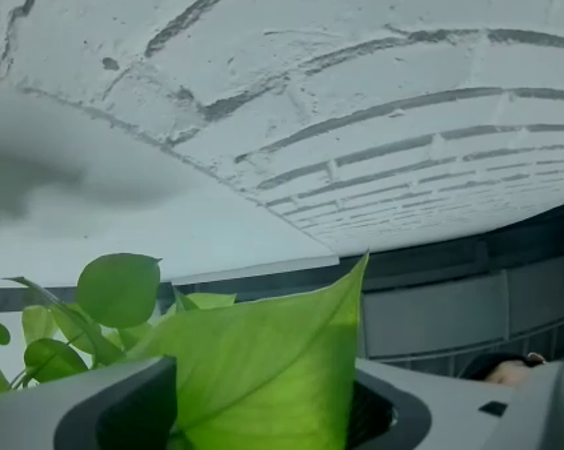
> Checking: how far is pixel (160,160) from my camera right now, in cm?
Around 17.0 cm.
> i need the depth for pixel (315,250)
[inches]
Maybe 43.0 in.
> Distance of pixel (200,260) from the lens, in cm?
85.6 cm, roughly.
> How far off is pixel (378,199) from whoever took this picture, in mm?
Maybe 384 mm.
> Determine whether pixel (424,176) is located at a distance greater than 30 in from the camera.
no
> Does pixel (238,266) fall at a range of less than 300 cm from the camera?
yes
